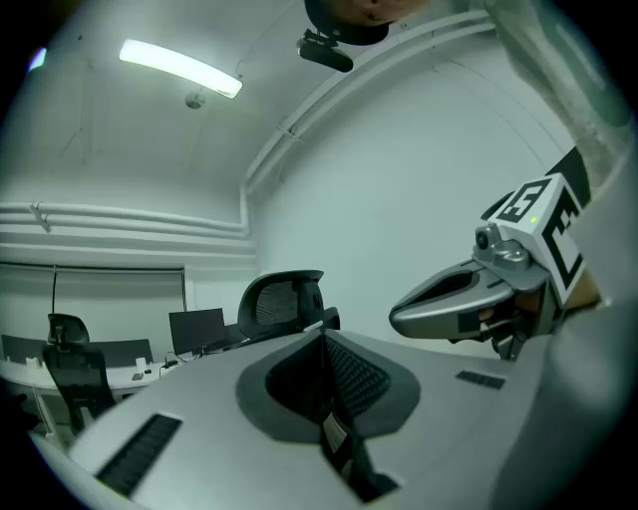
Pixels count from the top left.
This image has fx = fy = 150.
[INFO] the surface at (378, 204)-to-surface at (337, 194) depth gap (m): 0.24
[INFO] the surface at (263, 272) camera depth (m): 2.09
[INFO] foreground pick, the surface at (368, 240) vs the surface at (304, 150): surface at (368, 240)
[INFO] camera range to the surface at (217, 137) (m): 1.47
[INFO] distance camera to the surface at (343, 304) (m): 1.26
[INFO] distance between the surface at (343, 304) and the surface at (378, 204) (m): 0.88
